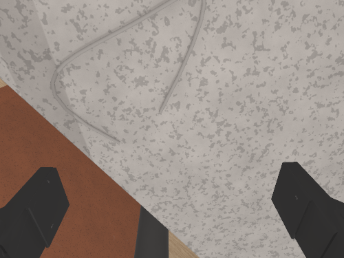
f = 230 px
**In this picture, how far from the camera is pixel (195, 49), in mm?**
321 millimeters

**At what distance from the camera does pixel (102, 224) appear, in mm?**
803 millimeters

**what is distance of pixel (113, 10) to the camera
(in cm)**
30.0 centimeters

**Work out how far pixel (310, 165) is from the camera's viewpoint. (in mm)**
410 millimeters

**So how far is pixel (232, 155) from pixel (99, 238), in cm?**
60.0 centimeters

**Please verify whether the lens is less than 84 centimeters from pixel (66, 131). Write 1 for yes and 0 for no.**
1

